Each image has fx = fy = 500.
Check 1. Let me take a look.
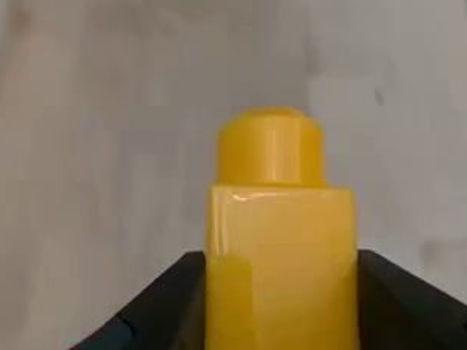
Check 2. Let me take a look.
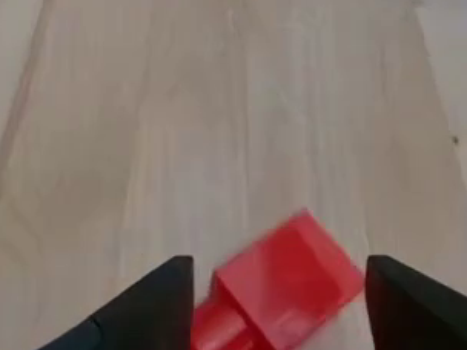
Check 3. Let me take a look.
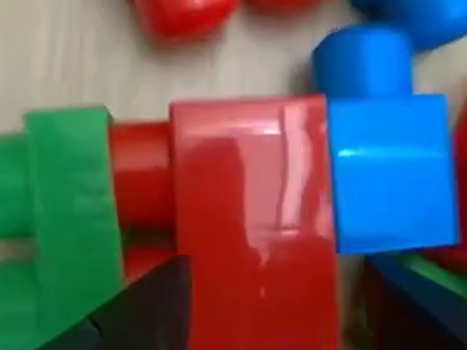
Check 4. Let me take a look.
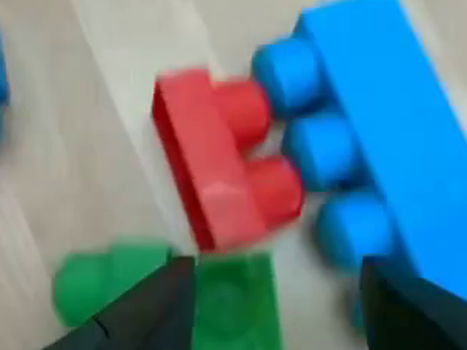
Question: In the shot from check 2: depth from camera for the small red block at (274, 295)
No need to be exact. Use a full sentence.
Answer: The distance from the camera to the small red block at (274, 295) is 14 cm.

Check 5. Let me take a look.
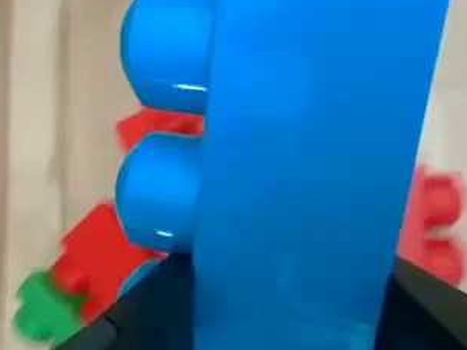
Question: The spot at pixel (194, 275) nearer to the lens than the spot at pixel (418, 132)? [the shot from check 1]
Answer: Yes

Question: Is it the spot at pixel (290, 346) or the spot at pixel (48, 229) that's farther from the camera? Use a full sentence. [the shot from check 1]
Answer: Between the spot at pixel (290, 346) and the spot at pixel (48, 229), the one lying at greater depth is the spot at pixel (48, 229).

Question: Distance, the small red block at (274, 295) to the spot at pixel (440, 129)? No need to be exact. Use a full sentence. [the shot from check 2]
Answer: The real-world distance between the small red block at (274, 295) and the spot at pixel (440, 129) is approximately 13 cm.

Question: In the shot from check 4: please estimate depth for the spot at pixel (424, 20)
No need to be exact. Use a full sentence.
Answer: The camera is separated from the spot at pixel (424, 20) by 22 cm.

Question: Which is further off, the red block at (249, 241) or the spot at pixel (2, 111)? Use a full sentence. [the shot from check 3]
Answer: Between the red block at (249, 241) and the spot at pixel (2, 111), the greater distance from the camera belongs to the spot at pixel (2, 111).

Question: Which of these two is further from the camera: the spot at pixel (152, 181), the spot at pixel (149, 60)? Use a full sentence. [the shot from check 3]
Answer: From the camera's viewpoint, the farther of the spot at pixel (152, 181) and the spot at pixel (149, 60) is the spot at pixel (149, 60).

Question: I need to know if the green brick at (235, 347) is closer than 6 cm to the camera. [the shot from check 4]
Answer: No

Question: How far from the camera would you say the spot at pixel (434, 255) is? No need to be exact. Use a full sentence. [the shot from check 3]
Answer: The distance between the lens and the spot at pixel (434, 255) is 13 cm.

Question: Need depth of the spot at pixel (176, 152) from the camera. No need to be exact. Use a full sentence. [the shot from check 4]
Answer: The depth at the spot at pixel (176, 152) is 18 cm.

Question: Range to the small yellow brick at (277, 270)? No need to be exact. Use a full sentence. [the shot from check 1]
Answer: Judging by eye, the small yellow brick at (277, 270) is 10 cm from the camera.

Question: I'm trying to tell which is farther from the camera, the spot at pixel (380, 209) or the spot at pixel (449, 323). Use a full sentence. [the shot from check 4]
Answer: Seen from the camera, of the spot at pixel (380, 209) and the spot at pixel (449, 323) the further one is the spot at pixel (380, 209).

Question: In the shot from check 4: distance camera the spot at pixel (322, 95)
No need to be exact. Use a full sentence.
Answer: From the lens, the spot at pixel (322, 95) is about 19 cm away.

